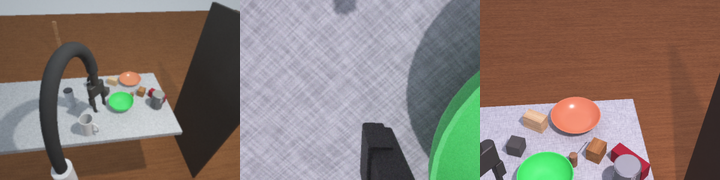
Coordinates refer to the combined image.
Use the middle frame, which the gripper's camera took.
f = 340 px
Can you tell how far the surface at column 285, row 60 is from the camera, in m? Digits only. 0.205
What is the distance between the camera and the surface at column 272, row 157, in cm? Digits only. 23.3
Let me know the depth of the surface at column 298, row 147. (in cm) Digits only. 23.1
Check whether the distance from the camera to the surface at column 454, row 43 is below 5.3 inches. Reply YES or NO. NO.
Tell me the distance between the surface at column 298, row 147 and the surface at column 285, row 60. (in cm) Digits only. 6.4
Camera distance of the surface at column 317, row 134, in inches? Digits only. 9.0
